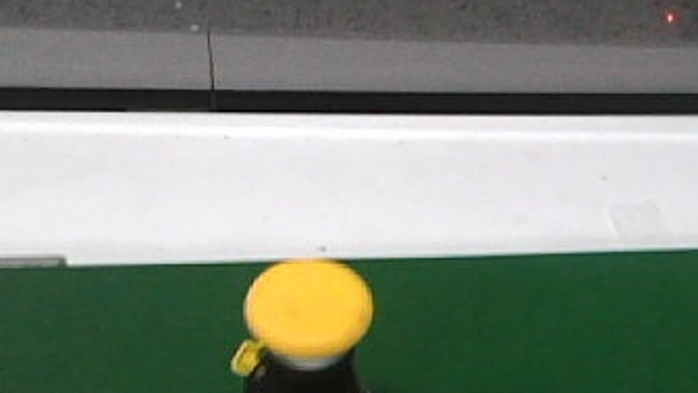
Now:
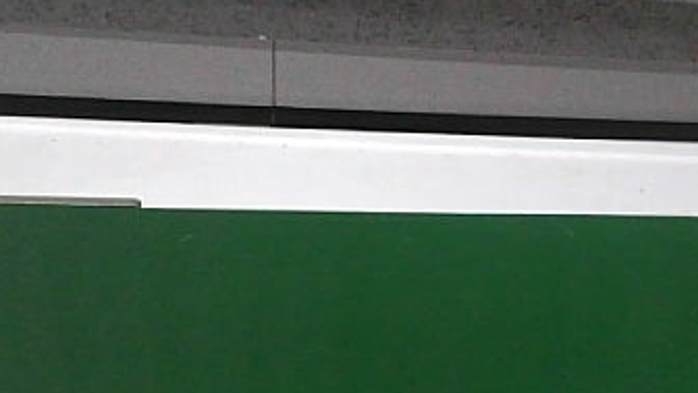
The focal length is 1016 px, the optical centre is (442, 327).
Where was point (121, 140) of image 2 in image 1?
[49, 138]
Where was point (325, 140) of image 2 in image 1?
[269, 129]
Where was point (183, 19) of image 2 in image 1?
[107, 10]
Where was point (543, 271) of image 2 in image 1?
[494, 323]
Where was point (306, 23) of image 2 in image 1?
[242, 11]
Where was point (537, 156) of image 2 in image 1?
[495, 141]
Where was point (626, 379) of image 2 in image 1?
out of view
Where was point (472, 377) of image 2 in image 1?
out of view
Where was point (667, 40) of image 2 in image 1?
[632, 19]
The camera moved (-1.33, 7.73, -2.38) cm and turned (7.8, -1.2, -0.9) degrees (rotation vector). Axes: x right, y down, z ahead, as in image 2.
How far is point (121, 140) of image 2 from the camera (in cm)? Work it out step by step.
In image 1: (49, 138)
Lens distortion: small
With the camera's turn undone = (49, 138) rotated by (-7.8, 1.2, 0.9) degrees = (81, 274)
Disparity in y = 274 − 140 = 134 px
Pixels from centre = 274 − 327 = -53 px
Depth = (focal length × move down − pixels from centre × move ahead) / disparity = (1016 × 7.73 − (-53) × (-2.38)) / 134 = (7853.68 − 126.14) / 134 = 7727.54 / 134 = 57.7 cm
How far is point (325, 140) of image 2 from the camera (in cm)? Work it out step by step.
In image 1: (269, 129)
Lens distortion: small
With the camera's turn undone = (269, 129) rotated by (-7.8, 1.2, 0.9) degrees = (296, 268)
Disparity in y = 268 − 140 = 128 px
Pixels from centre = 268 − 327 = -59 px
Depth = (focal length × move down − pixels from centre × move ahead) / disparity = (1016 × 7.73 − (-59) × (-2.38)) / 128 = (7853.68 − 140.42) / 128 = 7713.26 / 128 = 60.3 cm
